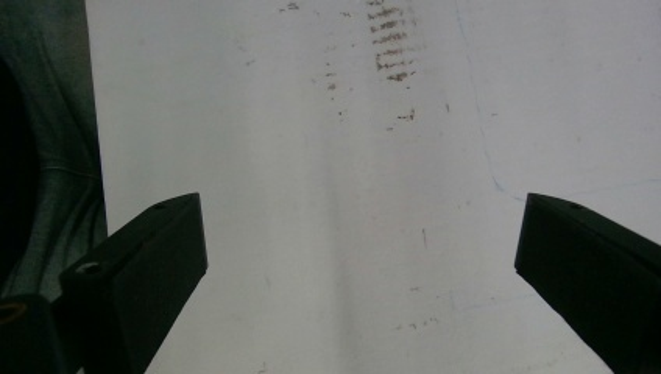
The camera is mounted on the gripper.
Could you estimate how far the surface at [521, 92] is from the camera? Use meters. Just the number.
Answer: 0.280
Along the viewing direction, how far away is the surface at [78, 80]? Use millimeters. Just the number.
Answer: 377
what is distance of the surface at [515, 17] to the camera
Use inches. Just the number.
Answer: 11.2
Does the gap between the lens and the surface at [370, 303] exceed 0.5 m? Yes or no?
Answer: no
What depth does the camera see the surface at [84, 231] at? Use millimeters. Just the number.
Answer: 357
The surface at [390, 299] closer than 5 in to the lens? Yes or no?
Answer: no
